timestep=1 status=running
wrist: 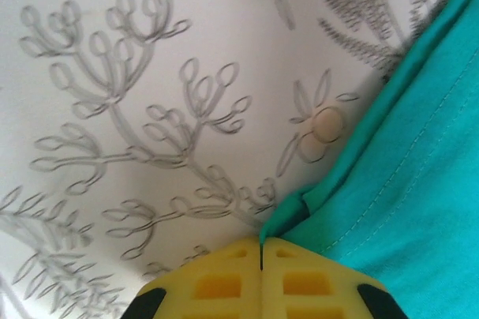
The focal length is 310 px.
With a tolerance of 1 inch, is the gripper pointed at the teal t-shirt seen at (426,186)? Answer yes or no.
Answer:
no
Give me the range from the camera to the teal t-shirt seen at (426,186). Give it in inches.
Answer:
3.9 inches
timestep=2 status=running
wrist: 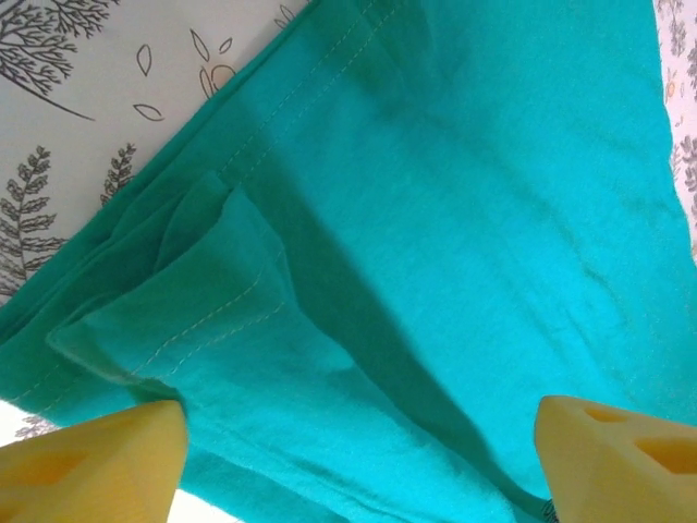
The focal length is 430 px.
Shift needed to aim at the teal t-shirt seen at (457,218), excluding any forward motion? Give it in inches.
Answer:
right by 1.6 inches, then up by 0.5 inches
